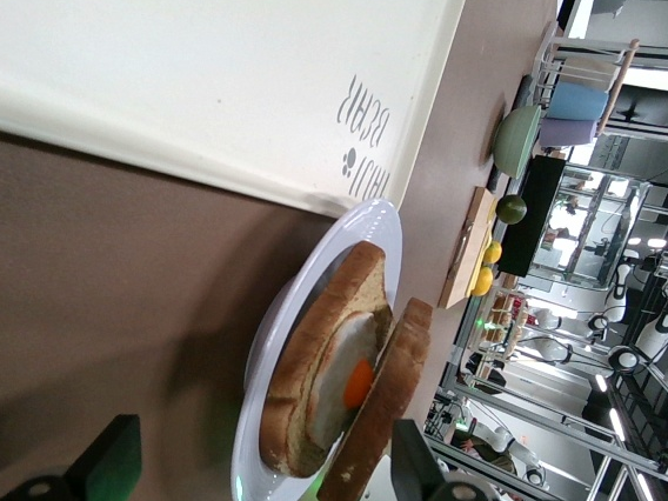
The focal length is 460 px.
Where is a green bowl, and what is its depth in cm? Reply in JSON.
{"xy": [515, 137], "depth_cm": 79.9}
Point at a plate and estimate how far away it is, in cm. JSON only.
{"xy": [264, 493], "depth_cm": 26.8}
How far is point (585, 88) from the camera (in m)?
0.99
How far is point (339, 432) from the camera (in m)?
0.30
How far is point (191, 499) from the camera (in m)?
0.26
